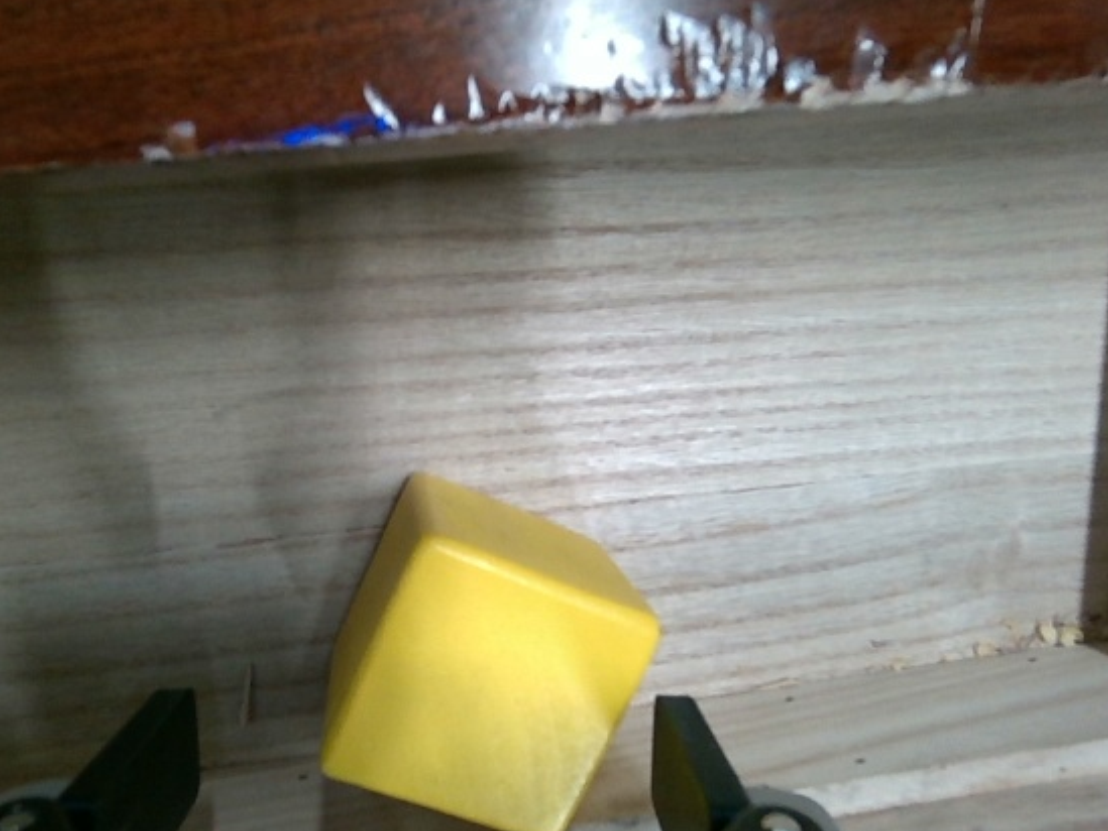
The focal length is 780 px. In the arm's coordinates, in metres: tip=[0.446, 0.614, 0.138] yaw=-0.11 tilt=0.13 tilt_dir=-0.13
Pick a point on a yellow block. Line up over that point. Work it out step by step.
Yellow block: pixel (493, 648)
Spot straight below the gripper: (432, 714)
Gap right in the image ~ 0.010 m
Gap up in the image ~ 0.023 m
Image right, in the arm's axes = (cos(yaw), sin(yaw)) = (cos(-0.11), sin(-0.11)) = (0.994, -0.110)
Image up, in the arm's axes = (-sin(yaw), cos(yaw)) = (0.110, 0.994)
Move = gap right * image right + gap up * image up = 0.010 * (0.994, -0.110) + 0.023 * (0.110, 0.994) = (0.012, 0.022) m
Target = tip + move = (0.446, 0.614) + (0.012, 0.022) = (0.458, 0.636) m
Distance to move = sqrt(0.012**2 + 0.022**2) = 0.025 m
Already lined up (within 0.02 m)? 0.025 >= 0.02, so no
